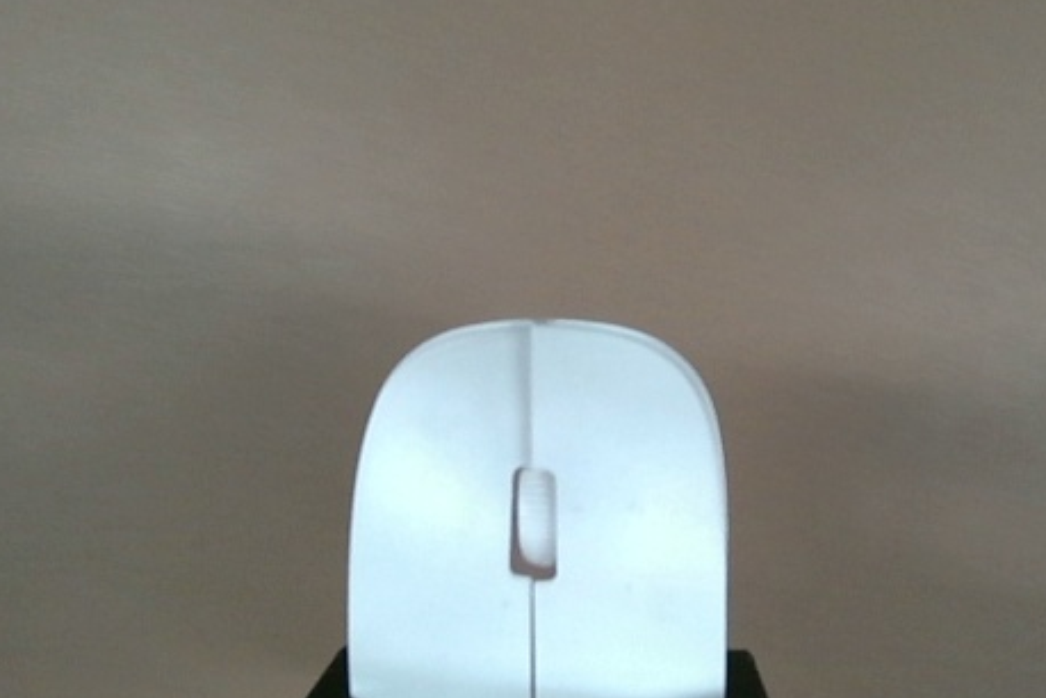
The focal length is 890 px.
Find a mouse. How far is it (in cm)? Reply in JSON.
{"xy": [538, 525], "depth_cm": 12.7}
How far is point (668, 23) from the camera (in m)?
0.244
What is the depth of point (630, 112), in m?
0.247
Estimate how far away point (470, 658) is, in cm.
13.0
